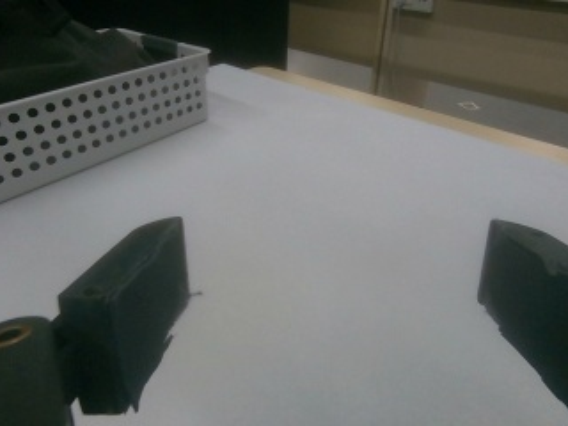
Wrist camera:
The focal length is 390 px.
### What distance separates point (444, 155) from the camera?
~422 mm

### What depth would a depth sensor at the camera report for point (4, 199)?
~352 mm

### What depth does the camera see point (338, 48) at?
~1668 mm

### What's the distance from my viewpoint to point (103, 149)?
~397 mm

